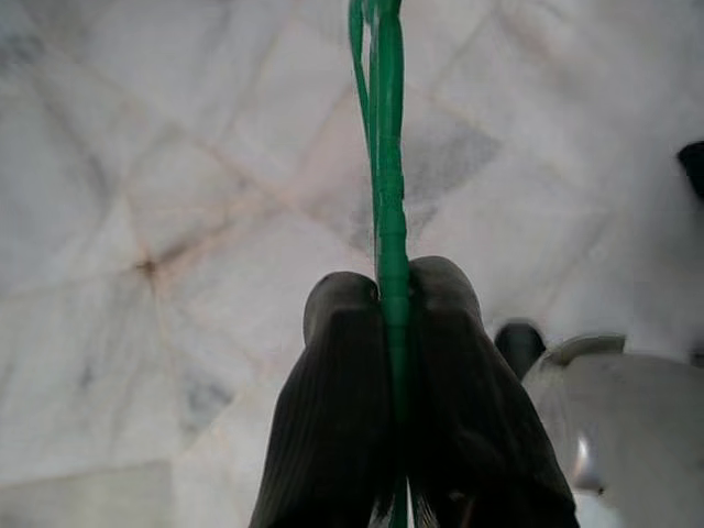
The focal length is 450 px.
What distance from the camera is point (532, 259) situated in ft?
2.057

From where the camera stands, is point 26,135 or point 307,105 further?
point 26,135

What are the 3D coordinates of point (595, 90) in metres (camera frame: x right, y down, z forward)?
(0.340, -0.242, 0.627)

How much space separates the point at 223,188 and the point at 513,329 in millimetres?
493

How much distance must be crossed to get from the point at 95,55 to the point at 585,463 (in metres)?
1.003

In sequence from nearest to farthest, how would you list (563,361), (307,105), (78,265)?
1. (563,361)
2. (307,105)
3. (78,265)

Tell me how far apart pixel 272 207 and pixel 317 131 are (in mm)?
137

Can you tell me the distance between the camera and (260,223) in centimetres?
70.7

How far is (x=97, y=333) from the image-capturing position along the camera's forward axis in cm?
76.5

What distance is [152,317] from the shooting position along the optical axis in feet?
2.423

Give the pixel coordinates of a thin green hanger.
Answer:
(385, 143)

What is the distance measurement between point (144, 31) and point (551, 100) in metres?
0.726

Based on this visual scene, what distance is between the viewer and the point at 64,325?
78.9cm

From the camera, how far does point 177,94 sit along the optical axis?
0.792 metres

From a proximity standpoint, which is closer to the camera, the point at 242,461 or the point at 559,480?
the point at 559,480

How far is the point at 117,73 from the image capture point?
2.740 feet

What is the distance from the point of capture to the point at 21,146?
869 mm

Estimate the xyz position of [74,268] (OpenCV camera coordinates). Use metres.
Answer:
(-0.503, 0.011, 0.802)

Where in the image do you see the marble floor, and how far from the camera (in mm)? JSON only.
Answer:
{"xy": [165, 220], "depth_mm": 753}
